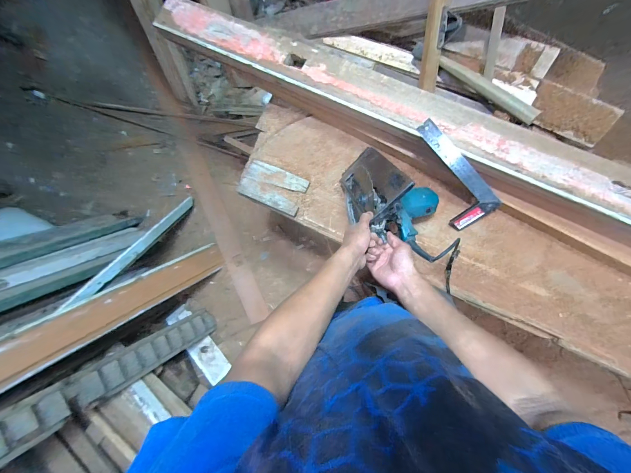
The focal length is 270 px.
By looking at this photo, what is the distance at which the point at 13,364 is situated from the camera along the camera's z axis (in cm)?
78.1

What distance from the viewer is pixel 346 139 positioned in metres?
0.840

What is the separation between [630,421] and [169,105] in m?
2.713

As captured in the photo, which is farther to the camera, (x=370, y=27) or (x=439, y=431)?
(x=370, y=27)

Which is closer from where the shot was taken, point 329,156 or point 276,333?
point 276,333

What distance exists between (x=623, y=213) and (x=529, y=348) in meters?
0.912

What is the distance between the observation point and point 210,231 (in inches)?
58.34

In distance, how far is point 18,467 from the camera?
925mm

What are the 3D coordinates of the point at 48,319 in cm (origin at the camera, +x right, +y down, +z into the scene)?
(-86.6, 26.8, 87.6)

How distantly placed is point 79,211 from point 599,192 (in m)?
2.354

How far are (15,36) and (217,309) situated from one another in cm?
195.5

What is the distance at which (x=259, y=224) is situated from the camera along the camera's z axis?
1449mm

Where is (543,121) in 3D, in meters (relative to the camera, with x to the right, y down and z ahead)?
(0.687, -0.348, 0.814)

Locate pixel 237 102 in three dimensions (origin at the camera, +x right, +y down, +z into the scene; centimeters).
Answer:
(-42.1, -72.0, 145.5)

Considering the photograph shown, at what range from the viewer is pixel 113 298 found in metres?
1.002

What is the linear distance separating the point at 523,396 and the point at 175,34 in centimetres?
109.2

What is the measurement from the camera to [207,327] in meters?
1.397

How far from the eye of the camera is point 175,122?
1643mm

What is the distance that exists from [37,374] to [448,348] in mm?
1139

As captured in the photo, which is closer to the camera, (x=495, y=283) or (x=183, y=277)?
(x=495, y=283)

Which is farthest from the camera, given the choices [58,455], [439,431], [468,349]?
[58,455]

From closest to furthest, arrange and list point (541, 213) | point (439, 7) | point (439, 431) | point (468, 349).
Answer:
point (439, 431)
point (468, 349)
point (439, 7)
point (541, 213)

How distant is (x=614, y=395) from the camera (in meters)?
1.108
